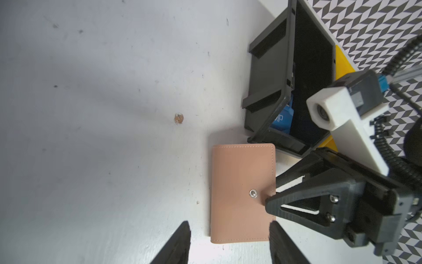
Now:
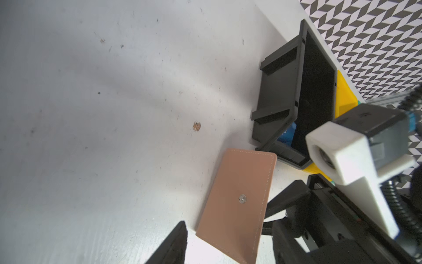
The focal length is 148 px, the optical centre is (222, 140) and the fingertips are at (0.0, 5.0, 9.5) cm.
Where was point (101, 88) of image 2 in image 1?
[58, 81]
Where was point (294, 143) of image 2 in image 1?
[292, 130]
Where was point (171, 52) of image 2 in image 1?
[142, 36]
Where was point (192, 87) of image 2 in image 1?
[170, 75]
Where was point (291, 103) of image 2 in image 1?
[283, 83]
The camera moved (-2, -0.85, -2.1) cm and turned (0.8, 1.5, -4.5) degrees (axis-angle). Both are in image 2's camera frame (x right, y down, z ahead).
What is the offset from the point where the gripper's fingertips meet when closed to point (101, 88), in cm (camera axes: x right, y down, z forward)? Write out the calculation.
Same point in image 1: (58, 81)
Lens distortion: small
With the camera's turn undone = (58, 81) rotated by (-0.8, -1.5, 4.5) degrees = (55, 69)
Shift in x = 55 - 101 = -46 px
Pixels from centre = 55 - 222 = -167 px
Depth = (focal length × move right - pixels from centre × move ahead) / shift = (148 × (-2) - (-167) × (-2.1)) / (-46) = (-296 - 350.7) / (-46) = -646.7 / (-46) = 14.1 cm
Right of the camera ≈ -11.7 cm
Down from the camera ≈ -4.7 cm
From the fingertips = (right, down, depth) - fingertips = (-11.7, -4.7, 14.1) - (0.0, 5.0, 9.5) = (-11.7, -9.7, 4.6) cm
Is that point where the fingertips would close? no
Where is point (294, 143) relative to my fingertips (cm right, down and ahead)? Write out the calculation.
Same point in image 1: (292, 130)
Lens distortion: small
With the camera's turn undone = (292, 130) rotated by (-0.8, -1.5, 4.5) degrees = (288, 137)
Shift in x = 288 - 294 = -6 px, too small to triangulate
Depth ≈ 29.3 cm
Right of the camera ≈ 14.1 cm
Down from the camera ≈ 0.3 cm
From the fingertips = (right, down, depth) - fingertips = (14.1, 0.3, 29.3) - (0.0, 5.0, 9.5) = (14.1, -4.7, 19.8) cm
Is that point where the fingertips would close? no
